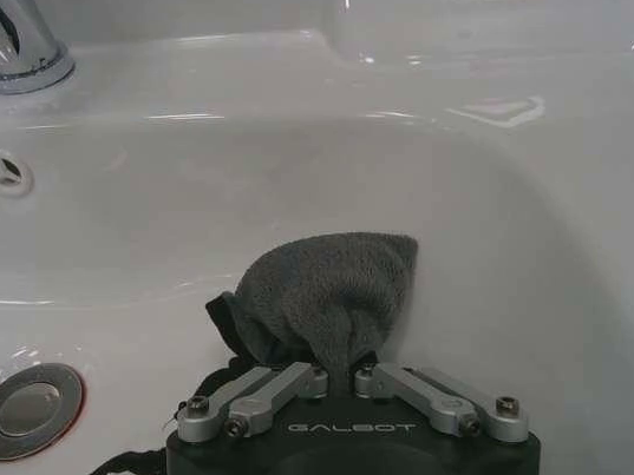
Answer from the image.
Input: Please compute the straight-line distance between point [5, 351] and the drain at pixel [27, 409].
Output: Roughly 4.5cm
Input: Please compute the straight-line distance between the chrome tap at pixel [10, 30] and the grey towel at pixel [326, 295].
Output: Roughly 23.3cm
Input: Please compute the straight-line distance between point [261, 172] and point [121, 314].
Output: Roughly 13.3cm
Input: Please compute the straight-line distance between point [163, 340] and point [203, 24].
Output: Roughly 20.1cm
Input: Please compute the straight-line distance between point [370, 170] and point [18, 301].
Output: Roughly 24.1cm
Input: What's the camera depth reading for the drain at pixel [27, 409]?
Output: Roughly 26.2cm
